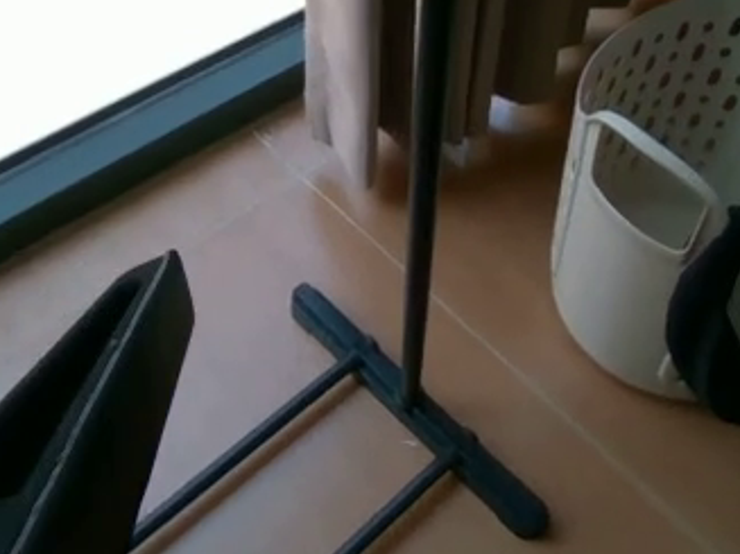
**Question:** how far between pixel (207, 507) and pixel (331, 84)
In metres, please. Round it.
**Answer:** About 0.53 metres

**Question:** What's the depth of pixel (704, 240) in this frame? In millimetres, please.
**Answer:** About 598 millimetres

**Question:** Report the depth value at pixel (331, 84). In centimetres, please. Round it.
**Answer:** About 95 centimetres

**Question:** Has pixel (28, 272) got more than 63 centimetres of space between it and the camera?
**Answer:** Yes

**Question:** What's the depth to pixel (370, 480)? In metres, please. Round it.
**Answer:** About 0.81 metres

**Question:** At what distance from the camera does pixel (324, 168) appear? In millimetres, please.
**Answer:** About 1086 millimetres

